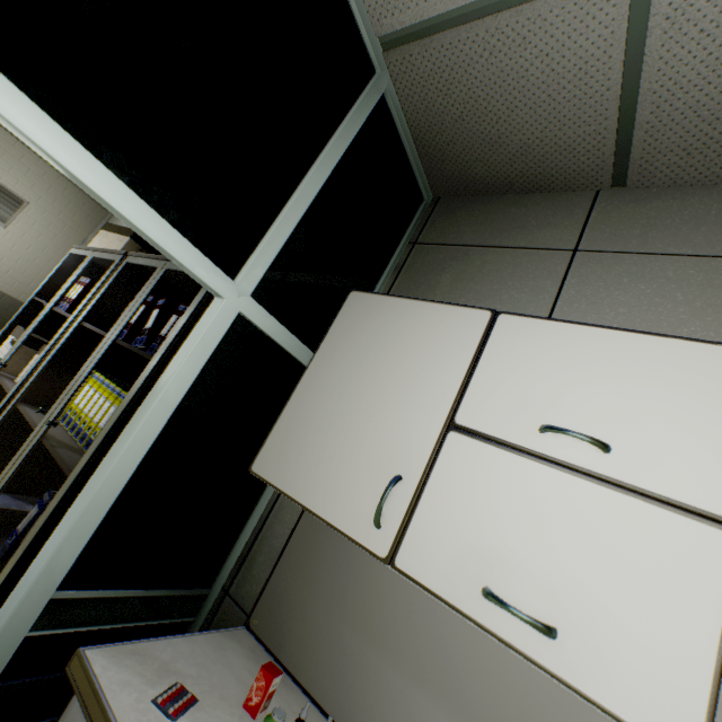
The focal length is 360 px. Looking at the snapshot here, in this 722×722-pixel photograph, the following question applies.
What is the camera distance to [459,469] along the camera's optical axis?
944 mm

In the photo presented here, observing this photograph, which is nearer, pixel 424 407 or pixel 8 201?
pixel 424 407

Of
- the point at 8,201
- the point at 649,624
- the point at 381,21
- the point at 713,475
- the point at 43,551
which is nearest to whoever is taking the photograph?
the point at 649,624

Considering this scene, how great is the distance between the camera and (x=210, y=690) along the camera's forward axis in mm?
1032

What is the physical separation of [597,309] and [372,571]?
1312mm

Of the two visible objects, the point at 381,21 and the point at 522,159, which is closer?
the point at 381,21

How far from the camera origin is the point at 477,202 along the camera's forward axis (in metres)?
1.99

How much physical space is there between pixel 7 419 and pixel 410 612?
232 centimetres

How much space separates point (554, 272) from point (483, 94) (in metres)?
0.82

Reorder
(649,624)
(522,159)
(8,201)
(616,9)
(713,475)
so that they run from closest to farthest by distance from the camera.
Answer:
(649,624), (713,475), (616,9), (522,159), (8,201)

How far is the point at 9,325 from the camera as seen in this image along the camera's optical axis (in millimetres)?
2738

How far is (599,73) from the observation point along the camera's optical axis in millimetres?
1300

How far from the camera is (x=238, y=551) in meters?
1.59

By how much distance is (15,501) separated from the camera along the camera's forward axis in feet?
6.27

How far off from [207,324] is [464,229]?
4.63ft

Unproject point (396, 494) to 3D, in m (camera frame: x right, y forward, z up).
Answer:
(0.10, 0.99, -0.37)

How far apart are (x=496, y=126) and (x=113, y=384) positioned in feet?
7.60

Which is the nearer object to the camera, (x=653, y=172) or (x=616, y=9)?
(x=616, y=9)

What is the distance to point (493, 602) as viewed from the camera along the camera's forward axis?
0.76 m

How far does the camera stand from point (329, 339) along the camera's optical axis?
1.39m

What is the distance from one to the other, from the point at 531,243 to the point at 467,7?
0.93m

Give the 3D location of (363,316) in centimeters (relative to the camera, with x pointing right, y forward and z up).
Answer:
(1, 137, 17)

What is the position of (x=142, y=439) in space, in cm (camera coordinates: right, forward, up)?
(-70, 116, -25)
